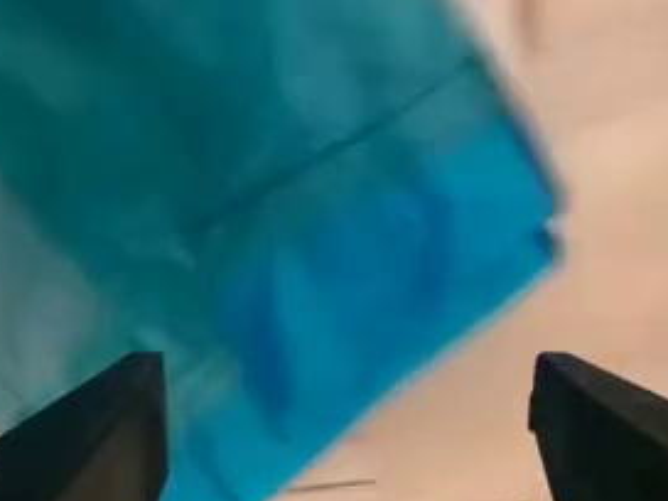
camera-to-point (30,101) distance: 7.4 in
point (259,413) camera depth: 8.4 in
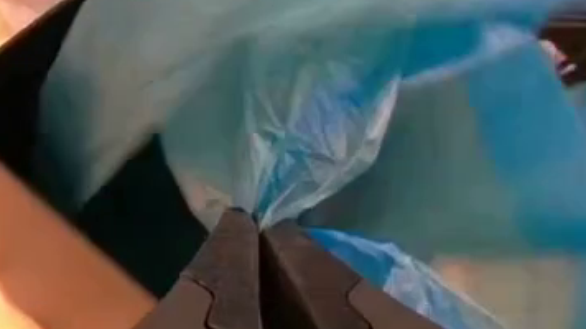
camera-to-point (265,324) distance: 3.5 in
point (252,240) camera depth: 3.5 in
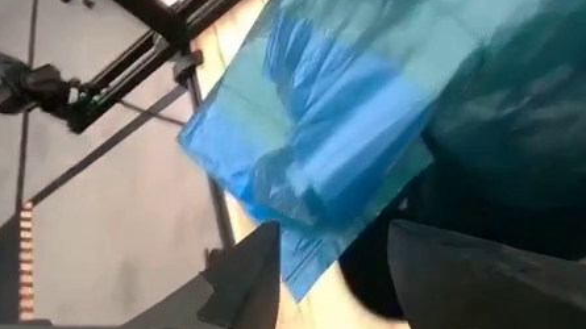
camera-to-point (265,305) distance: 3.3 in
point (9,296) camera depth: 86.6 in
